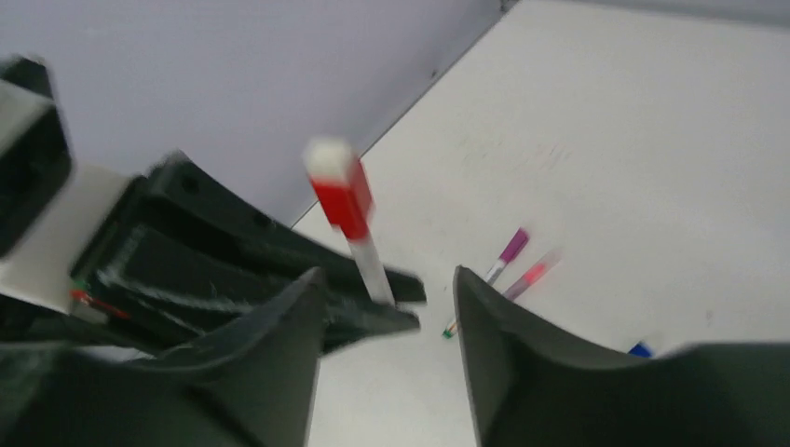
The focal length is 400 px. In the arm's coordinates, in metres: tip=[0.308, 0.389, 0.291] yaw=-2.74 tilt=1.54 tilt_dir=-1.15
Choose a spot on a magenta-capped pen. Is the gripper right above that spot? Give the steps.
Magenta-capped pen: pixel (519, 239)
Going straight down, the gripper lands at: (392, 274)
Error right in the image ≈ 0.006 m
Error up in the image ≈ 0.172 m
Image right, in the arm's axes = (cos(yaw), sin(yaw)) = (cos(-2.74), sin(-2.74)) = (-0.920, -0.391)
Image up, in the arm's axes = (-sin(yaw), cos(yaw)) = (0.391, -0.920)
Move = error right × image right + error up × image up = 0.006 × (-0.920, -0.391) + 0.172 × (0.391, -0.920) = (0.062, -0.161) m
Goal = tip + move = (0.308, 0.389) + (0.062, -0.161) = (0.370, 0.228) m
Length of the move = √(0.062² + (-0.161)²) = 0.173 m
Lined up (within 0.02 m)? 0.173 ≥ 0.02, so no
